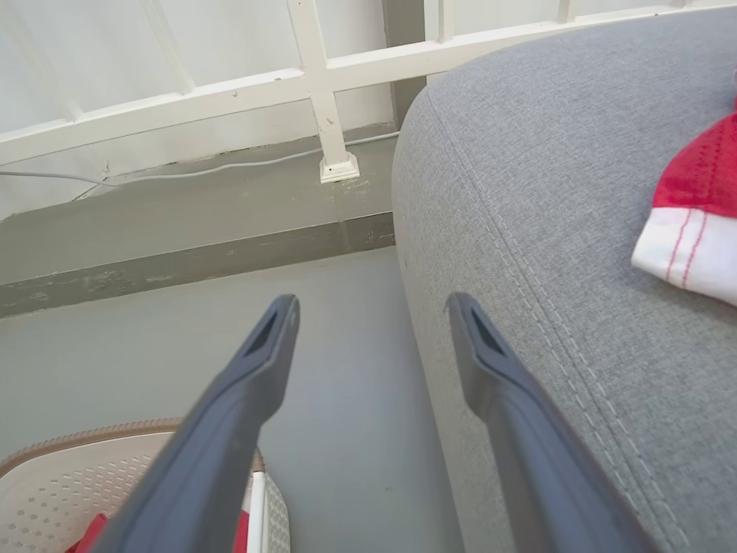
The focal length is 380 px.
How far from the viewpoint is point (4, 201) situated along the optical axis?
768mm

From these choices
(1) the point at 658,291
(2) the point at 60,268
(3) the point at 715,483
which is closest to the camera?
(3) the point at 715,483

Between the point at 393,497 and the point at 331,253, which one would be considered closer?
the point at 393,497

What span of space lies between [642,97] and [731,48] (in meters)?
0.08

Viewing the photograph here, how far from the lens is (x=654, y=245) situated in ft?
0.43

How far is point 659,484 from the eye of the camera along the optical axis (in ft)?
0.35

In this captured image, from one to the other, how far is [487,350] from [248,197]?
2.196ft

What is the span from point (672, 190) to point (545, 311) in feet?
0.21

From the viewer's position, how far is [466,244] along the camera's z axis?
8.20 inches

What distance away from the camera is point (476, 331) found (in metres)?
0.09

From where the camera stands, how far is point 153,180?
0.79m

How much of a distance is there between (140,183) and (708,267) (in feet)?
2.99

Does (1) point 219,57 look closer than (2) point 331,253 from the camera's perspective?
No

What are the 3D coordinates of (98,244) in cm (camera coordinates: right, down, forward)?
(-48.5, -5.7, 65.5)

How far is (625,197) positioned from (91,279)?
754 millimetres

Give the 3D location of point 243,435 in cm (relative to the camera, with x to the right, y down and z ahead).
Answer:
(-2.4, 3.1, 7.1)

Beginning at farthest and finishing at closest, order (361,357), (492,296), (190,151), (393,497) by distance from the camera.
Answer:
(190,151), (361,357), (393,497), (492,296)

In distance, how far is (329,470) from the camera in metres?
0.42

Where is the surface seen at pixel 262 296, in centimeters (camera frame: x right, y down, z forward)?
(-17.4, 3.3, 61.5)

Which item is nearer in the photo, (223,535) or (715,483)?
(223,535)

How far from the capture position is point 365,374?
496 mm

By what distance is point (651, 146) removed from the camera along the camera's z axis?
0.17 m

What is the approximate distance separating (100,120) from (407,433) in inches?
25.56
